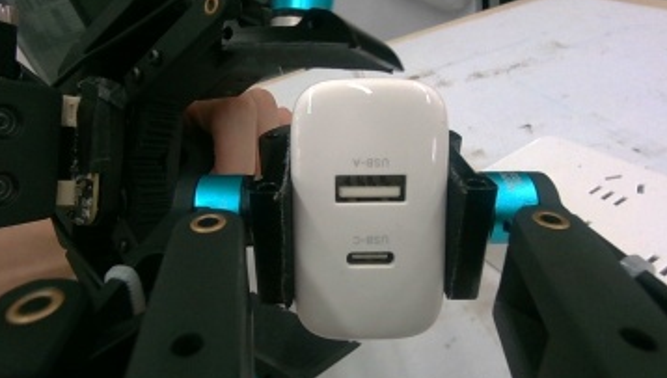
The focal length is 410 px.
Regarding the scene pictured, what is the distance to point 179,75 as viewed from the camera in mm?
121

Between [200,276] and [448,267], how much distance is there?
0.058 metres

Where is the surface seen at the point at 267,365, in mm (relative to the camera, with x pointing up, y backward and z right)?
(-44, -102, -17)

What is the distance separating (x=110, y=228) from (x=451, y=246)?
0.111m

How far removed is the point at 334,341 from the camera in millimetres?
96

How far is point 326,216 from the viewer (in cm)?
9.2

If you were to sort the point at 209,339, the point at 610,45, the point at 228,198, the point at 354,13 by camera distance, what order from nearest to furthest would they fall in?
the point at 209,339, the point at 228,198, the point at 610,45, the point at 354,13

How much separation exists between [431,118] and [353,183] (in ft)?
0.073

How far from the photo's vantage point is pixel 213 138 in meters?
0.165

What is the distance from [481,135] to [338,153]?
0.271m

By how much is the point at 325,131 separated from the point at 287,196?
1.7cm

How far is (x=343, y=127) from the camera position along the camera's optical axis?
0.294ft

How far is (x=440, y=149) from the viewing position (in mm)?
90

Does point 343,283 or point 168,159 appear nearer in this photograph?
point 343,283

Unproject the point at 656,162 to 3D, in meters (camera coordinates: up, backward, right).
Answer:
(0.017, -0.257, 0.203)

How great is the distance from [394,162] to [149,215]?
89 millimetres

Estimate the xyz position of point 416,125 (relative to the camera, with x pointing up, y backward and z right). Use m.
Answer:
(0.014, -0.089, 0.018)

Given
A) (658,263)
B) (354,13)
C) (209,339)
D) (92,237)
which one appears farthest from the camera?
(354,13)

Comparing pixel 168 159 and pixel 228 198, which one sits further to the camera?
pixel 168 159

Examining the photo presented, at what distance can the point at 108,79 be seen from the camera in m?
0.131

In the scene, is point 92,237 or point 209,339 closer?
point 209,339

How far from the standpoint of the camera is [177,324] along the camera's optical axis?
0.054m

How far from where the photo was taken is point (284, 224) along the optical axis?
0.282ft
